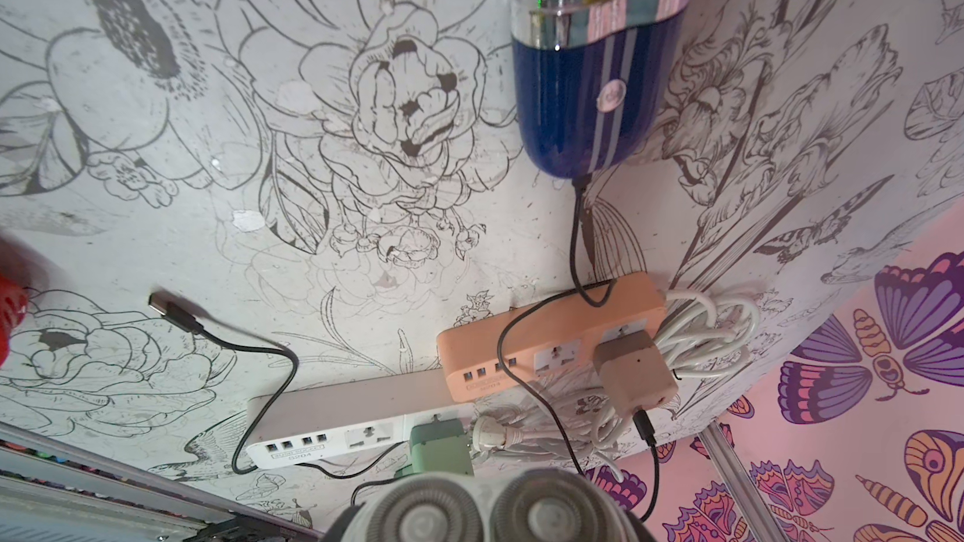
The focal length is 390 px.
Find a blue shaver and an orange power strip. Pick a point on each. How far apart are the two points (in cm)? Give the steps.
Blue shaver: pixel (596, 20), depth ≈ 11.3 cm
Orange power strip: pixel (553, 339), depth ≈ 26.0 cm
Offset across the image ≈ 9.7 cm
Depth offset = 26.0 − 11.3 = 14.7 cm
Distance = √(offset across the image² + depth offset²) = √(9.7² + 14.7²) = 17.6 cm
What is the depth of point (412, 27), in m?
0.131
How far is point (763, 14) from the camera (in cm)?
16.2
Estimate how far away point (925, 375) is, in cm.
43.1
